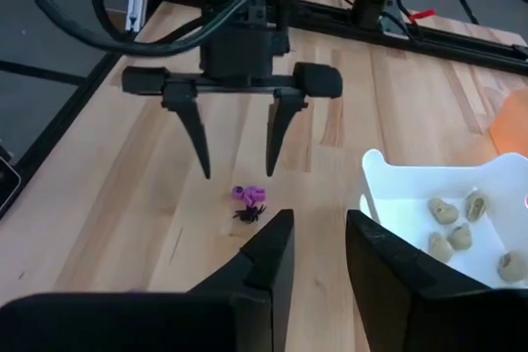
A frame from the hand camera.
### Looking down the gripper's axis, how far ahead of the tips is the small black toy spider, in inches? Say it as you would aloud.
Seven inches

### In this wrist-cam shot, is the small black toy spider on the left or the right side of the fingers?
Left

